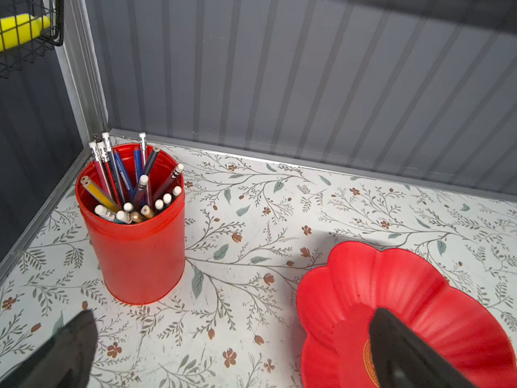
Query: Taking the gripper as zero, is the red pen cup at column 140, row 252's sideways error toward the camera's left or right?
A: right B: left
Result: B
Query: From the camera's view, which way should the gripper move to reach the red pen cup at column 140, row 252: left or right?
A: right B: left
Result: B
